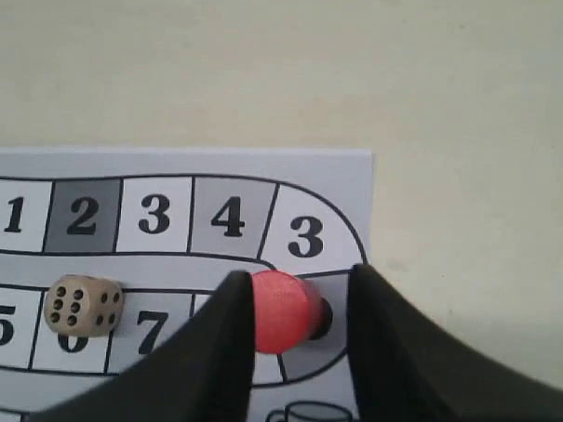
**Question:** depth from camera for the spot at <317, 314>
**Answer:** 214 millimeters.

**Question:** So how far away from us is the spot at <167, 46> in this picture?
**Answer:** 292 millimeters.

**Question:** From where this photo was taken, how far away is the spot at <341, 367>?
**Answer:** 236 millimeters.

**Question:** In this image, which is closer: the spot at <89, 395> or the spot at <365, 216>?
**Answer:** The spot at <89, 395>.

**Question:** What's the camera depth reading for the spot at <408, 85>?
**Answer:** 258 millimeters.

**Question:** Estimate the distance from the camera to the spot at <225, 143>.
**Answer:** 271 millimeters.

